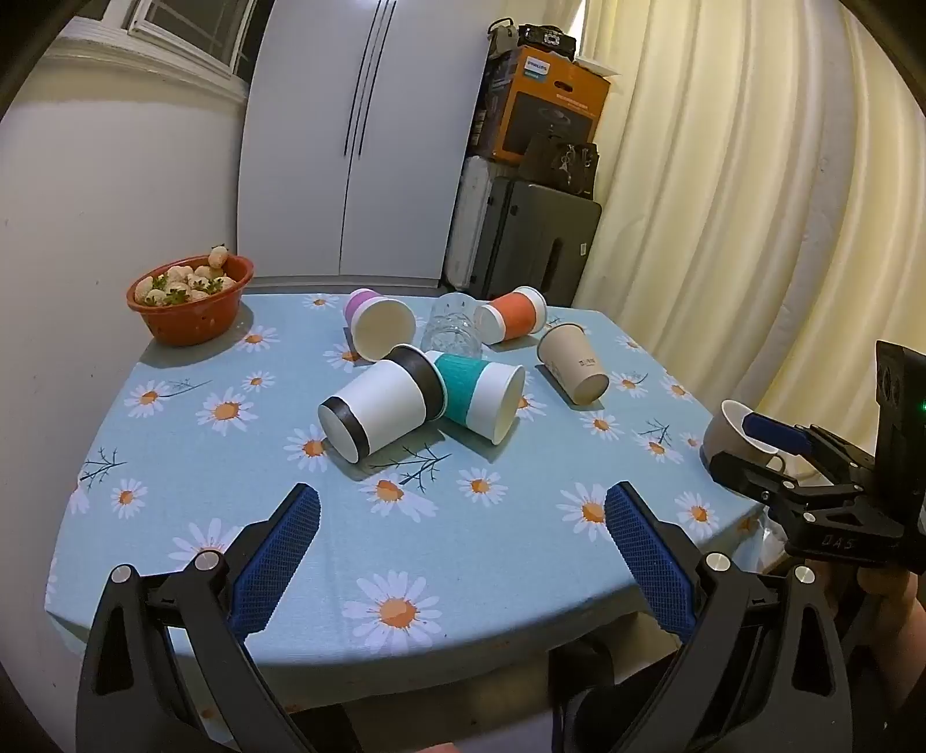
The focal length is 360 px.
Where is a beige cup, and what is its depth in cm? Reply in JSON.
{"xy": [572, 361], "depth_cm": 40.3}
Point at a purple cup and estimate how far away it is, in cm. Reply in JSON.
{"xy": [379, 324], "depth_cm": 38.1}
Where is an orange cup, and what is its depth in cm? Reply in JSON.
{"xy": [513, 315], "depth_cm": 47.2}
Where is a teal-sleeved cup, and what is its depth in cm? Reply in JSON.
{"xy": [480, 397], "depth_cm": 30.0}
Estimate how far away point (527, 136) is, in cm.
115.6
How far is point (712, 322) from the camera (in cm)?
88.5
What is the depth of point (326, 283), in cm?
155.9
